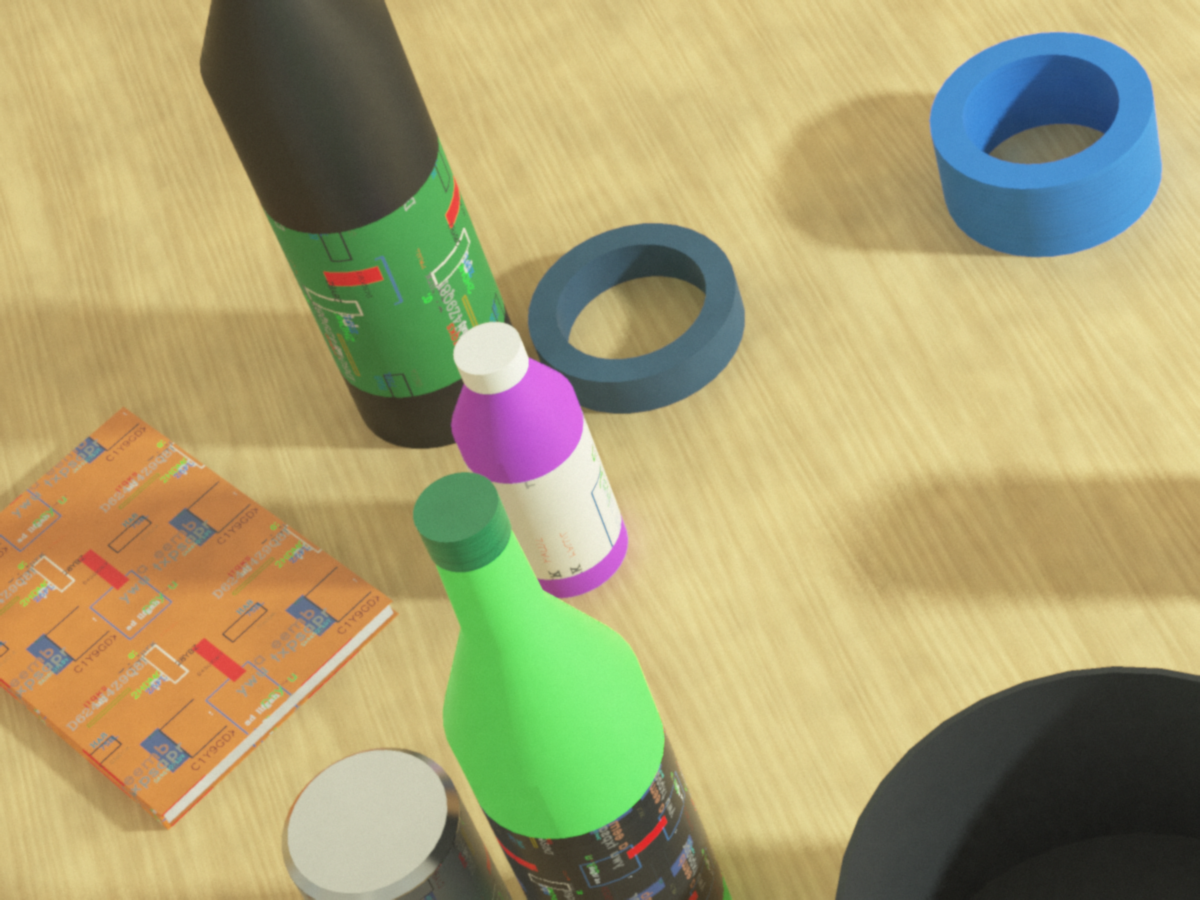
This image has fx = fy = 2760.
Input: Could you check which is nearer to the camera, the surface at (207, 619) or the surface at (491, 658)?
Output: surface at (491, 658)
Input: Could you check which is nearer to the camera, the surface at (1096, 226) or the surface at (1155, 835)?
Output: surface at (1155, 835)
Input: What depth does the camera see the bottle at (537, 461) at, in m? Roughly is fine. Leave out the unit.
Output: 1.2
